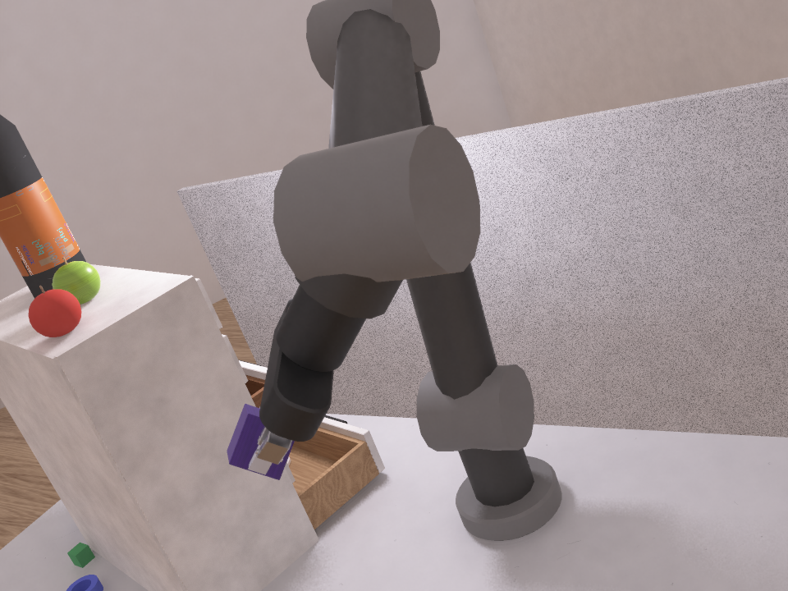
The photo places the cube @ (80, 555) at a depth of 143 cm.
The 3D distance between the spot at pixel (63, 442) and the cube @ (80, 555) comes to 32 cm.
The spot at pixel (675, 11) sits 347 cm from the camera.
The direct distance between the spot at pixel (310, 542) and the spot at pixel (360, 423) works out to 31 cm.
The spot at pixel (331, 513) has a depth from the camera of 131 cm.
